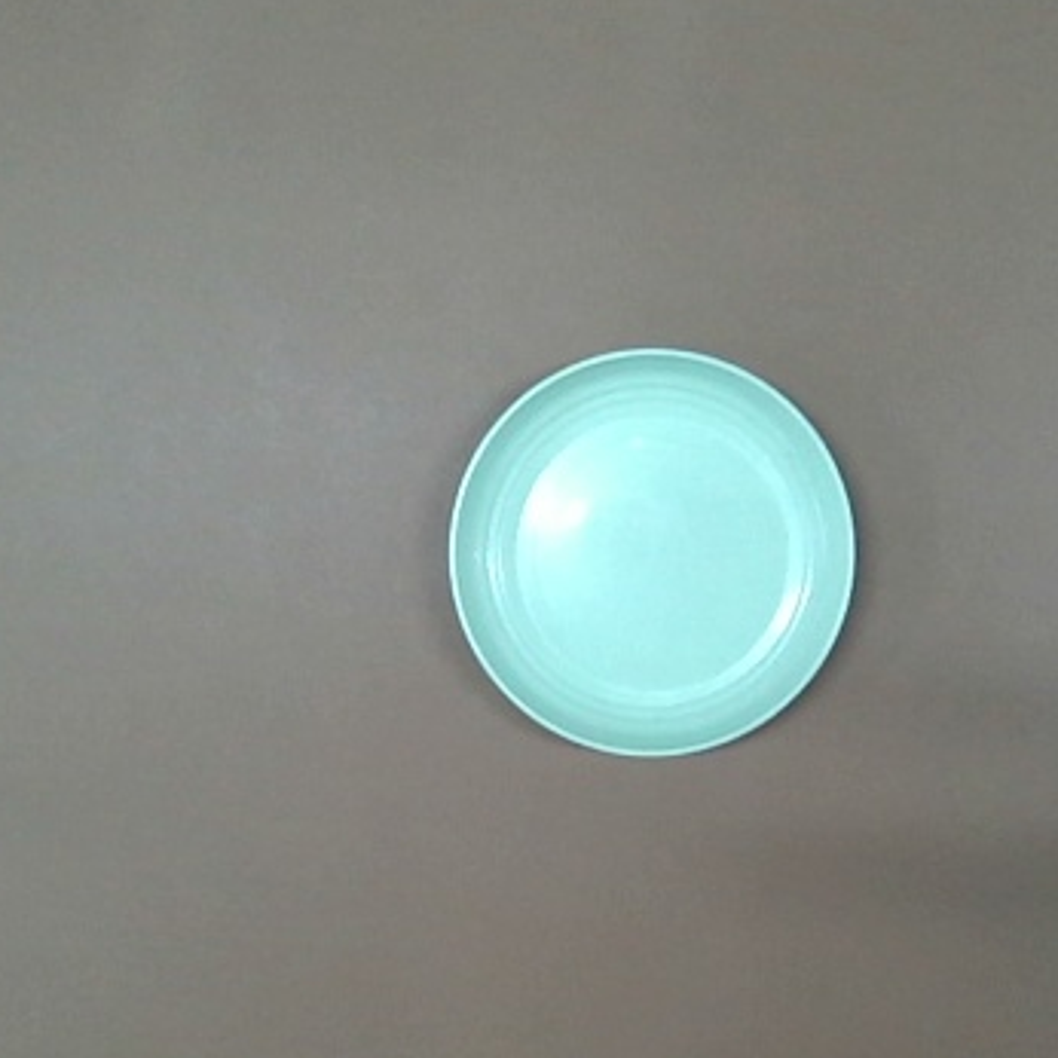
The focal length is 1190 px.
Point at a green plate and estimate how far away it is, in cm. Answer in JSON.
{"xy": [649, 524], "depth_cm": 60.4}
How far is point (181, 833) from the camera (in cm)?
64.0
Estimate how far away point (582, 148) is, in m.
0.587
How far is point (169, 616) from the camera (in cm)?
62.5
